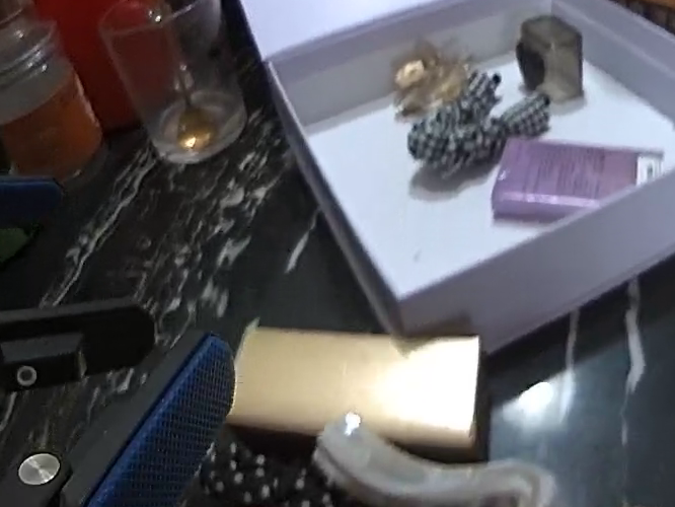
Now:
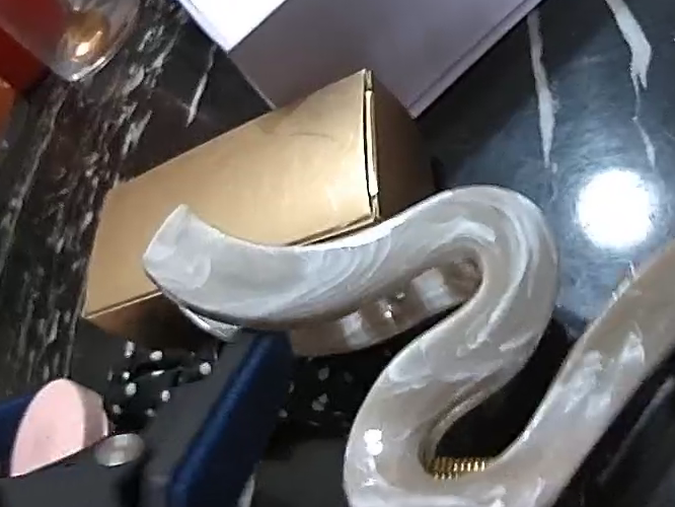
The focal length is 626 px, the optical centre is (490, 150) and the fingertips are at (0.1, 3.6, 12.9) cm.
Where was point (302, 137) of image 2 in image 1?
[423, 369]
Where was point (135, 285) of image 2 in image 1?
[267, 416]
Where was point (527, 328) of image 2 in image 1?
out of view
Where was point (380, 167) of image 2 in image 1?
[475, 418]
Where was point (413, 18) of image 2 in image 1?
[502, 304]
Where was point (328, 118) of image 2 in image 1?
[444, 366]
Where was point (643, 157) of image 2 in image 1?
[618, 439]
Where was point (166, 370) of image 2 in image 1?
[267, 473]
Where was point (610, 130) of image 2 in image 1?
[603, 414]
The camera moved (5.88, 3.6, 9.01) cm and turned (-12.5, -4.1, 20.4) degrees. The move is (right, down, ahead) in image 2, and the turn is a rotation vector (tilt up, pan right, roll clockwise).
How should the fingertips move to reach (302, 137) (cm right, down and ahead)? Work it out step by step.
Same point in image 1: (423, 369)
Lens distortion: small
Without the rotation = (423, 369) rotated by (12.5, 4.1, -20.4) degrees = (522, 228)
Shift in x = 522 − 302 = 220 px
Pixels from centre = 522 − 490 = 32 px
Depth = (focal length × move right − pixels from centre × move ahead) ÷ shift = (626 × 5.88 − 32 × 9.01) ÷ 220 = (3680.88 − 288.32) ÷ 220 = 3392.56 ÷ 220 = 15.4 cm
Right of the camera ≈ -4.8 cm
Down from the camera ≈ -0.3 cm
From the fingertips = (right, down, depth) − fingertips = (-4.8, -0.3, 15.4) − (0.1, 3.6, 12.9) = (-4.9, -3.9, 2.5) cm
Would the fingertips close on that exact spot? no
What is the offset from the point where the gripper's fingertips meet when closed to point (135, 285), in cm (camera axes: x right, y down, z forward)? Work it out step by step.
Same point in image 1: (267, 416)
Lens distortion: too large to triangulate
Estimated depth ≈ 14.1 cm
Right of the camera ≈ -9.2 cm
Down from the camera ≈ 3.5 cm
From the fingertips = (right, down, depth) − fingertips = (-9.2, 3.5, 14.1) − (0.1, 3.6, 12.9) = (-9.3, -0.1, 1.2) cm
Would the fingertips close on that exact spot? no
